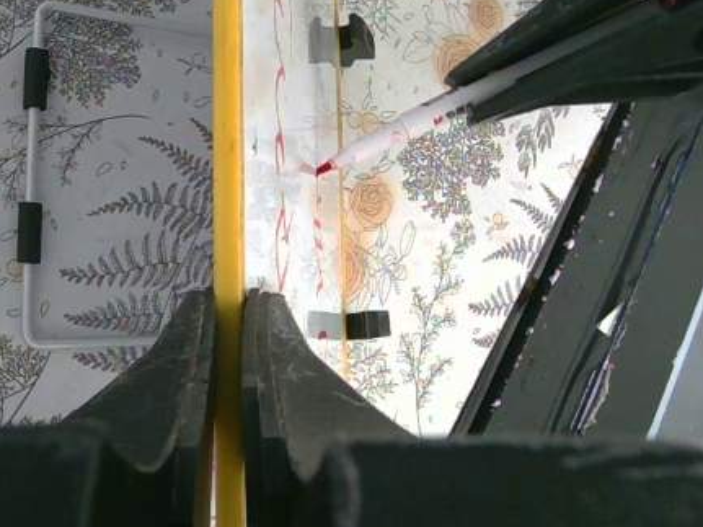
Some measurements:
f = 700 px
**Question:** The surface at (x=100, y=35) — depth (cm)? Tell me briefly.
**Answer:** From where the picture was taken, the surface at (x=100, y=35) is about 30.4 cm away.

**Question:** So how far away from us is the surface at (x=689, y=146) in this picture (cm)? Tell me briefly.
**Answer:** The surface at (x=689, y=146) has a depth from the camera of 52.8 cm.

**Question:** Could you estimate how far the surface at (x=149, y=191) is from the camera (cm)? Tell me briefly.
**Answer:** The range from the camera to the surface at (x=149, y=191) is 31.6 cm.

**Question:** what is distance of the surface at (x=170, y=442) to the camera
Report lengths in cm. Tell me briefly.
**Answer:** The camera sees the surface at (x=170, y=442) at a depth of 7.0 cm.

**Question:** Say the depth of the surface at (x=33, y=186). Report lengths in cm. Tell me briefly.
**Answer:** The range from the camera to the surface at (x=33, y=186) is 28.6 cm.

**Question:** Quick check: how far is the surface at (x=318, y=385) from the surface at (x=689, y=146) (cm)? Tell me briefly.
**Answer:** The Euclidean distance from the surface at (x=318, y=385) to the surface at (x=689, y=146) measures 50.7 cm.

